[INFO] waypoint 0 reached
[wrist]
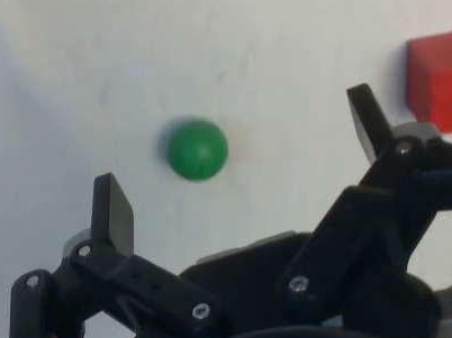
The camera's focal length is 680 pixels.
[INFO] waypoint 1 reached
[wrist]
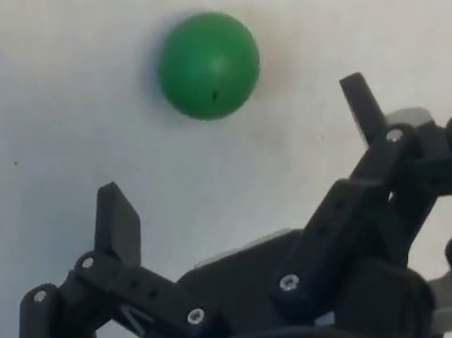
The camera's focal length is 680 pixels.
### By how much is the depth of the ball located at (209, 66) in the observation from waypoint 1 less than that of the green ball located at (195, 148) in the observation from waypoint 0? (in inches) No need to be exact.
7

